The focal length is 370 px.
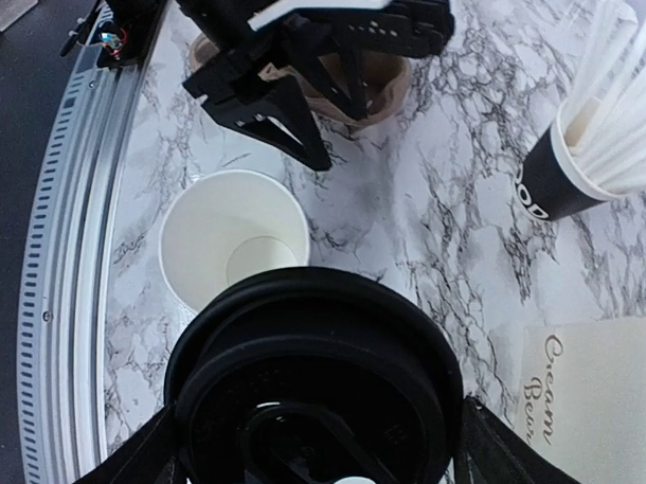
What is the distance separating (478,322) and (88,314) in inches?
14.09

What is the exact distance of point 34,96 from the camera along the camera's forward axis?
0.361 metres

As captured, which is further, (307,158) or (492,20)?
(492,20)

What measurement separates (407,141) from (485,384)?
23.2 cm

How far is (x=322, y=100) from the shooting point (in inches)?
11.02

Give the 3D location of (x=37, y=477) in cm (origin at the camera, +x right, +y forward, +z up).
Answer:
(-30.6, 25.1, -25.4)

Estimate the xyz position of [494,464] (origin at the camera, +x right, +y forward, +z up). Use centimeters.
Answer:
(3.6, 6.1, -4.6)

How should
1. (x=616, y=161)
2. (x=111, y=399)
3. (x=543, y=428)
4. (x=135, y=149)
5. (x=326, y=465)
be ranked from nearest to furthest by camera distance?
(x=326, y=465) < (x=616, y=161) < (x=543, y=428) < (x=111, y=399) < (x=135, y=149)

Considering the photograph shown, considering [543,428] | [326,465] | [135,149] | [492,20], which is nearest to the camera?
[326,465]

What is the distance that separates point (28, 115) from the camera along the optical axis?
354mm

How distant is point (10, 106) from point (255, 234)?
43.5 centimetres

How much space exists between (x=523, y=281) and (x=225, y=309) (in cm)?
29.3

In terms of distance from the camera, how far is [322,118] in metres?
0.337

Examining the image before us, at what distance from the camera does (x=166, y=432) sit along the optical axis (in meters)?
0.076

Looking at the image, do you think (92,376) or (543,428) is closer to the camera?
(543,428)

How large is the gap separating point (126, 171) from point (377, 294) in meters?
0.329

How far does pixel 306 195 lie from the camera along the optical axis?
318 mm

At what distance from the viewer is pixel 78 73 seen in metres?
0.366

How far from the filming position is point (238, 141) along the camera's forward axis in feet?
1.090

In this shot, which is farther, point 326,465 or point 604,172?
point 604,172

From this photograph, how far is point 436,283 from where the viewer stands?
0.299 metres

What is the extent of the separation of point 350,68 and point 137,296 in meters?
0.258

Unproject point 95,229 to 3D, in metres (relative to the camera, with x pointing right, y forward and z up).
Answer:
(-0.226, 0.315, 0.013)
